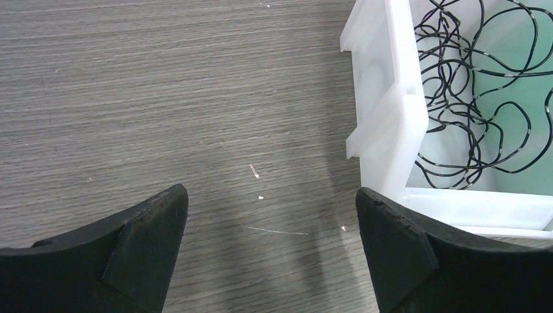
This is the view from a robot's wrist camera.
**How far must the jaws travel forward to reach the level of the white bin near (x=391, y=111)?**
1.5 centimetres

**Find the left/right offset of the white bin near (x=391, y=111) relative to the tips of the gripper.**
right by 5.4 centimetres

